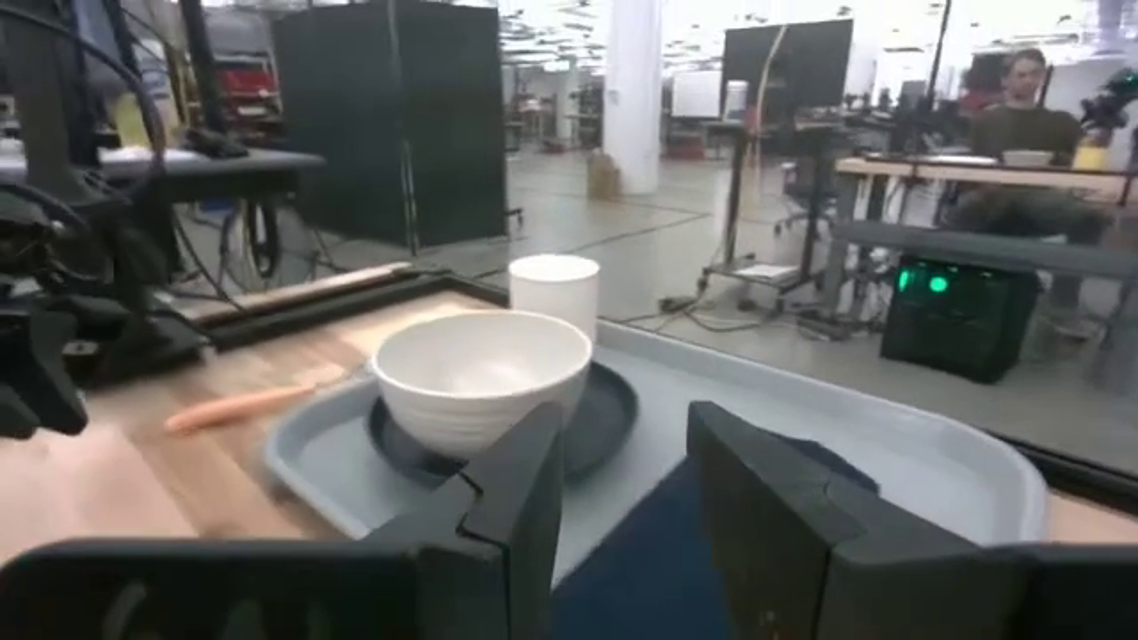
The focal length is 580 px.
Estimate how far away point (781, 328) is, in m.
2.979
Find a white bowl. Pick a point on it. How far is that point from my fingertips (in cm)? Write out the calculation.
Where the fingertips would meet: pixel (626, 423), depth ~ 10.9 cm
White bowl: pixel (472, 365), depth ~ 45.5 cm
Ahead = object depth - fingertip depth = 45.5 - 10.9 = 34.6 cm
Right of the fingertips ~ -8.7 cm
Down from the fingertips ~ 1.3 cm
Total distance = sqrt(ahead**2 + right**2 + down**2) = sqrt(34.6**2 + (-8.7)**2 + 1.3**2) = 35.7 cm
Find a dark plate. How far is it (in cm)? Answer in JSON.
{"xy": [601, 420], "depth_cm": 43.7}
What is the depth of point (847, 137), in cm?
302.8
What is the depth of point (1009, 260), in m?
2.345
